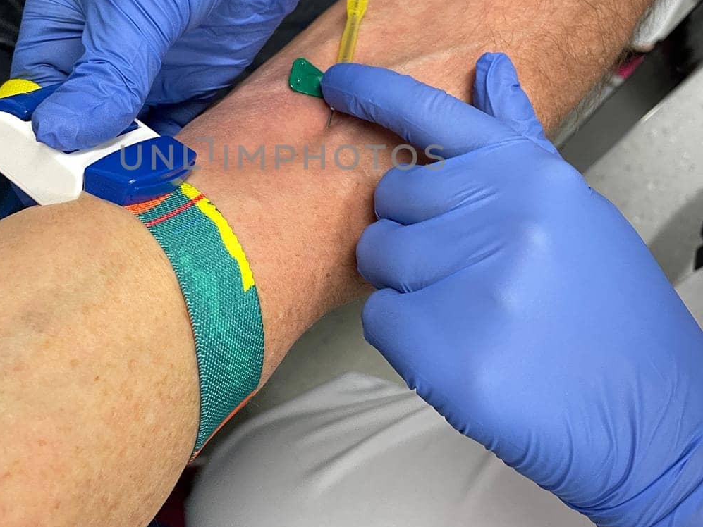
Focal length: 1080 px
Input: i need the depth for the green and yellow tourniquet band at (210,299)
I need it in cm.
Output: It's 34.6 centimeters away.
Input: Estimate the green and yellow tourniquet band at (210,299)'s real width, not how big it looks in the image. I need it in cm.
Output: It measures about 2.3 centimeters.
